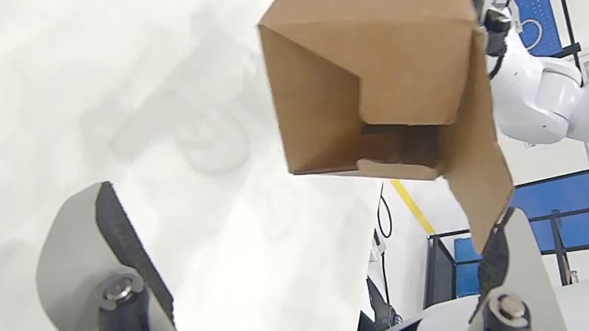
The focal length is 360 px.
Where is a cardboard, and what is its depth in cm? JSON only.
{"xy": [374, 49], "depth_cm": 13.1}
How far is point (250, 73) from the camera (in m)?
0.383
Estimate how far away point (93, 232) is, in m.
0.087
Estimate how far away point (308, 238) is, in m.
0.409
